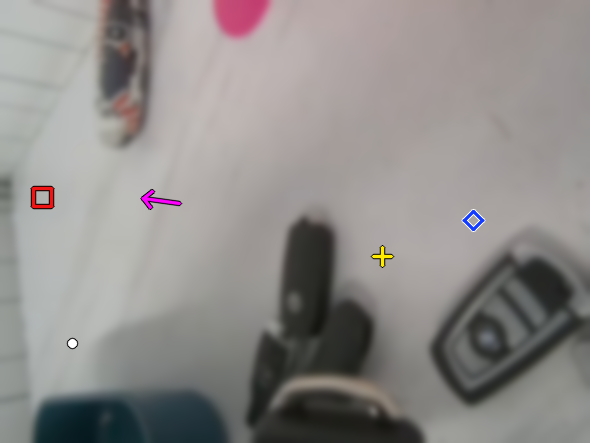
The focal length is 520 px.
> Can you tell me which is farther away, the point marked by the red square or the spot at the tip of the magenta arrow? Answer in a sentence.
I think the point marked by the red square.
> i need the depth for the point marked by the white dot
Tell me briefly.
Around 25.4in.
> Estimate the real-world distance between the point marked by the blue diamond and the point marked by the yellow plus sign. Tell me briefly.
Estimated: 2.4in.
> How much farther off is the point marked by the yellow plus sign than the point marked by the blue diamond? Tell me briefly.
1.7in, approximately.
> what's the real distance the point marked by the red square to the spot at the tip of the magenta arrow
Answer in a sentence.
My estimate is 11.6in.
